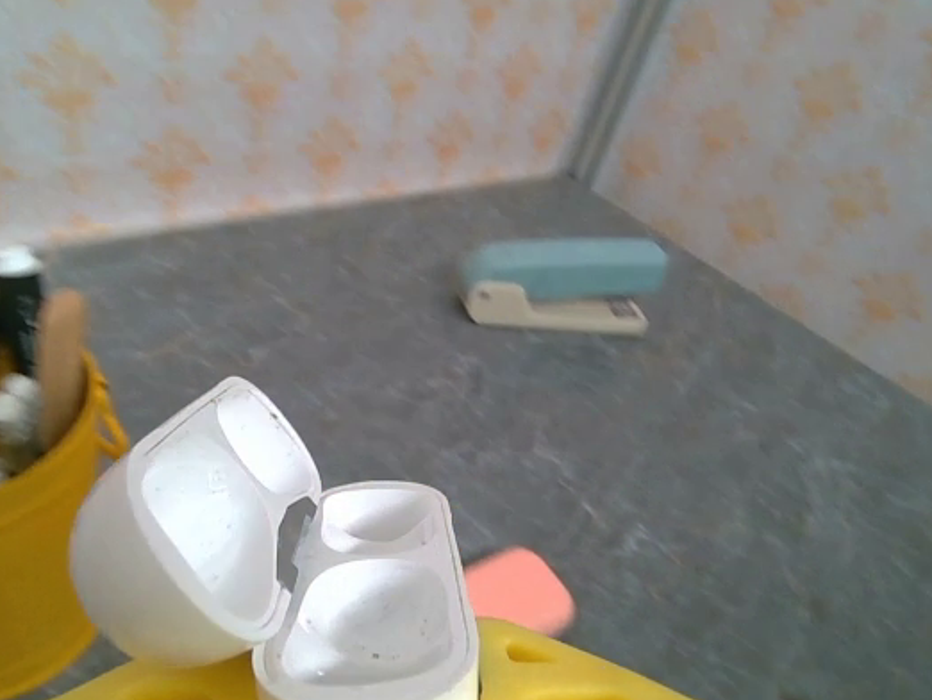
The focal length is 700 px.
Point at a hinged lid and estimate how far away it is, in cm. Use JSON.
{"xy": [181, 568], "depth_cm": 6.1}
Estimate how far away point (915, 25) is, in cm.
55.3
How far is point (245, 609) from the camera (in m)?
0.066
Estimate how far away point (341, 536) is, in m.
0.092
